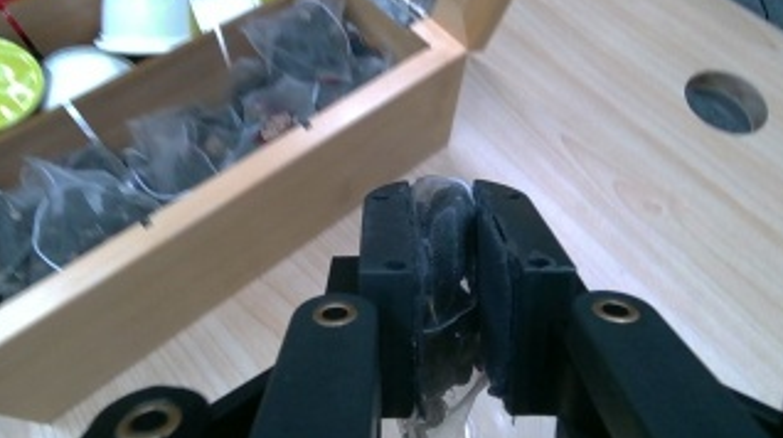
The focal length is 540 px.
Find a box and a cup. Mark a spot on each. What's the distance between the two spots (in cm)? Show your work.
Box: pixel (13, 360), depth ~ 17.6 cm
Cup: pixel (144, 23), depth ~ 24.6 cm
Difference in the image plane ~ 13.4 cm
Depth difference = 24.6 - 17.6 = 7.0 cm
Straight-line distance = sqrt(difference in the image plane**2 + depth difference**2) = sqrt(13.4**2 + 7.0**2) = 15.1 cm
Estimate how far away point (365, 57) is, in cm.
26.0
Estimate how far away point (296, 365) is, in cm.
6.2
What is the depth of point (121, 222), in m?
0.202
